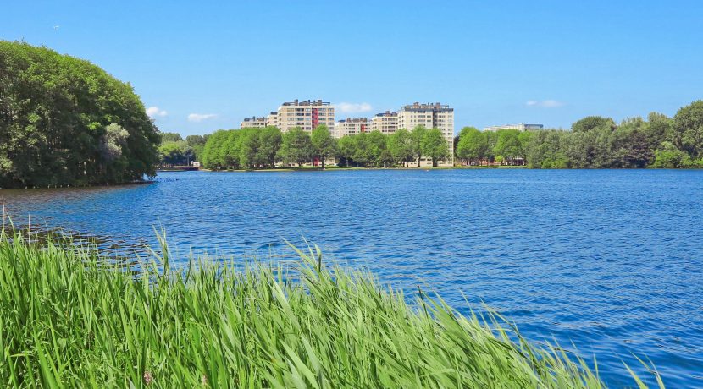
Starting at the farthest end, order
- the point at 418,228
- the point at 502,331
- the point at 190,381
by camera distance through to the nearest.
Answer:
the point at 418,228
the point at 502,331
the point at 190,381

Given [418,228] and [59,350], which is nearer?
[59,350]

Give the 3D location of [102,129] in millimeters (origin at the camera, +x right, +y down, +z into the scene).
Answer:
(-29390, -7634, 68312)

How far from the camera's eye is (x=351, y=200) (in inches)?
2039

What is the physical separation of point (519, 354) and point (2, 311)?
16.5 ft

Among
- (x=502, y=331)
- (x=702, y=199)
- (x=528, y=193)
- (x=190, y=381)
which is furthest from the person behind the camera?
(x=528, y=193)

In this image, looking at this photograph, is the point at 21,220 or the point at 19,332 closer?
the point at 19,332

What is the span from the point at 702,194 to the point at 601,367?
60.3 metres

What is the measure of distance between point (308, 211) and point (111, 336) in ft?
116

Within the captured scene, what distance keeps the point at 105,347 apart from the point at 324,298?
2.09m

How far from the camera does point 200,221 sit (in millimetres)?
32906

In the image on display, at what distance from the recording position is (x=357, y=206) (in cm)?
4475

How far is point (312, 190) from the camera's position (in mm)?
71812

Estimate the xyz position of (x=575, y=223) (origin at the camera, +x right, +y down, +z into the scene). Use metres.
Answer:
(12.88, 1.68, 33.34)

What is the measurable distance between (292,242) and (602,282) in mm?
12555

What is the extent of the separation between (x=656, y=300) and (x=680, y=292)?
157 centimetres

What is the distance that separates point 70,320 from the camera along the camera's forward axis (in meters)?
5.95

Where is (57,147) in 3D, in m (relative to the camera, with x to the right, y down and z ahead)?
(-32.59, -5.20, 64.19)

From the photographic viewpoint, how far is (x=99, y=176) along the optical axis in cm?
7181

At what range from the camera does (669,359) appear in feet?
34.6

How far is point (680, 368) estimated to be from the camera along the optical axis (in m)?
10.1

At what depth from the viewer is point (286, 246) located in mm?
23062

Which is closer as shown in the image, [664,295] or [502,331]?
[502,331]
